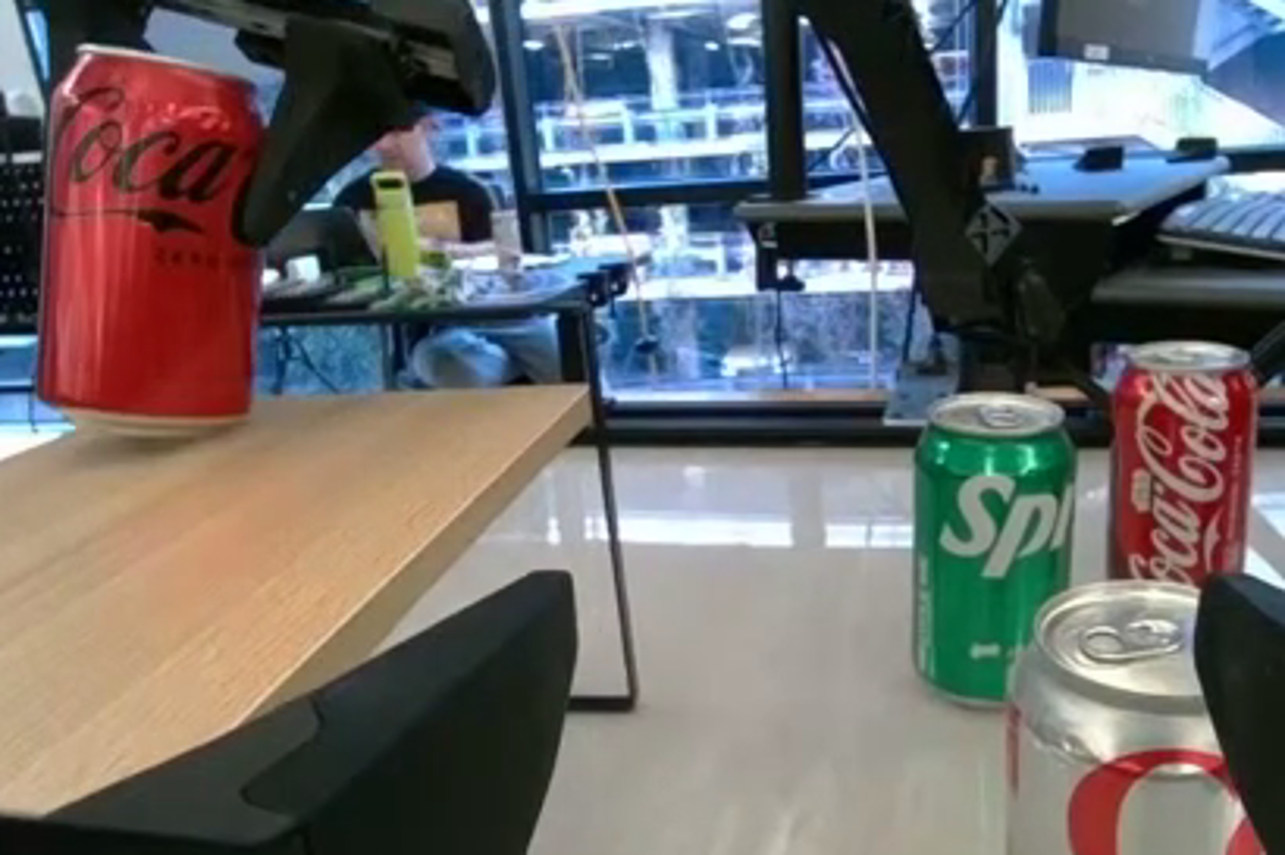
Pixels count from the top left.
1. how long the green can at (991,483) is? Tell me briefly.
125 millimeters.
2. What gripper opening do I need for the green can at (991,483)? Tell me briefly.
Close to 60 millimeters.
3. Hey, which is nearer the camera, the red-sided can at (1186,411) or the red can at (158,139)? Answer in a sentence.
The closer one is the red can.
